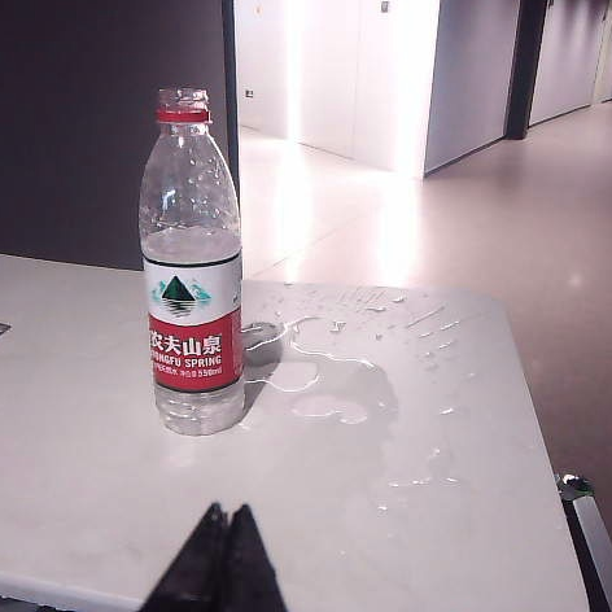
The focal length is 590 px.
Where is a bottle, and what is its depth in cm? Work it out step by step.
Position in the image: (193, 269)
Edges: (177, 89), (208, 432)
Size in pixels = √((208 - 177)² + (432 - 89)²) = 344 px
Real size ≈ 22.7 cm
Depth = focal length × real size / size in pixels = 590 × 22.7 / 344 = 38.9 cm
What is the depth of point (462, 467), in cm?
38.3
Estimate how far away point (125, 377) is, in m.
0.489
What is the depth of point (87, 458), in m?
0.390
